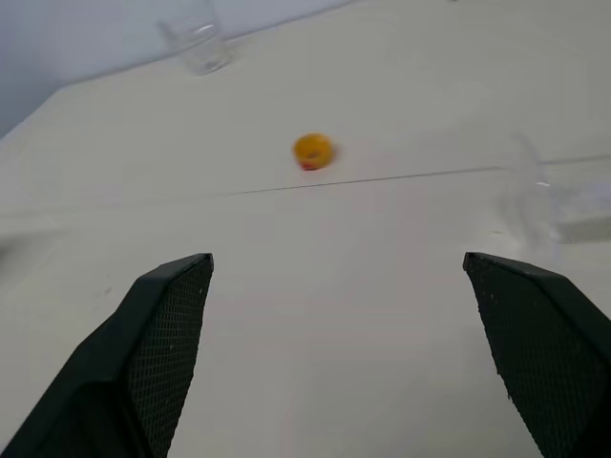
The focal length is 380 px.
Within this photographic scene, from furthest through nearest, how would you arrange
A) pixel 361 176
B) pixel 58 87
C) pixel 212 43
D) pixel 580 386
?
pixel 58 87 → pixel 212 43 → pixel 361 176 → pixel 580 386

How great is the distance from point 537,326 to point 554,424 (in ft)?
0.056

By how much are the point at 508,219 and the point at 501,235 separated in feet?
0.043

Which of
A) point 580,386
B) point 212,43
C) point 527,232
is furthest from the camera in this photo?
point 212,43

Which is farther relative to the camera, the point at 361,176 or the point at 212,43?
the point at 212,43

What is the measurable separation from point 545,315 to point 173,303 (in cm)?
7.2

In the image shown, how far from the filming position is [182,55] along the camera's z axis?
0.531 metres

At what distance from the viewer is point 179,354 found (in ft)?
0.253

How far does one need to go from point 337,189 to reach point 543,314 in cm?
23.9

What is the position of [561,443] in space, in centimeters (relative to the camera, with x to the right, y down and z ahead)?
(4.7, 3.7, 6.6)

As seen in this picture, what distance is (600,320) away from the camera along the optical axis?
0.211 feet

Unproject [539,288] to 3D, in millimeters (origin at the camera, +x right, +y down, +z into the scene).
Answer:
(47, 11, 72)

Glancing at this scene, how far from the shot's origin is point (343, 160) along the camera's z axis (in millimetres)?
325

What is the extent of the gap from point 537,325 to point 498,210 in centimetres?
19.0

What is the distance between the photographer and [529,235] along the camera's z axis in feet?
0.724

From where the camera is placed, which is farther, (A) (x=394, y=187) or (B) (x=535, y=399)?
(A) (x=394, y=187)

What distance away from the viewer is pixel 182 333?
3.13 inches

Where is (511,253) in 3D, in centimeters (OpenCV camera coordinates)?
(12.4, 1.2, 21.6)

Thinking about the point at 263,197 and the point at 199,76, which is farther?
the point at 199,76

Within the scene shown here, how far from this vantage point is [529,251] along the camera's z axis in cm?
21.3

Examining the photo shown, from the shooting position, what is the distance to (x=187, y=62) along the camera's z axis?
1.775 ft

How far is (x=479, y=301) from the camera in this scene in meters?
0.097
